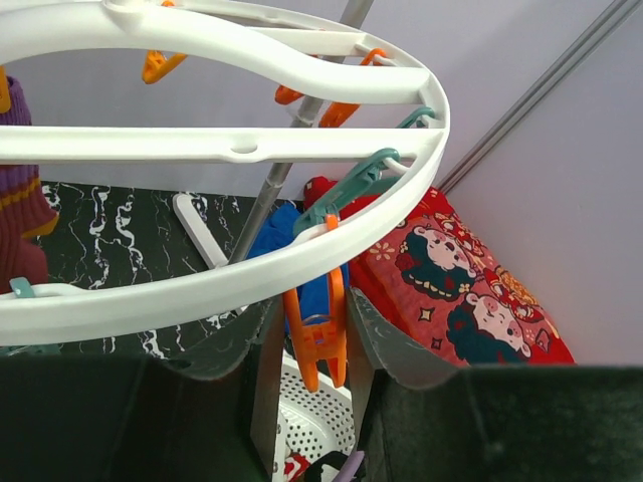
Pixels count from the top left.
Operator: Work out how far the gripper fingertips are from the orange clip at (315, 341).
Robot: approximately 0.8 inches
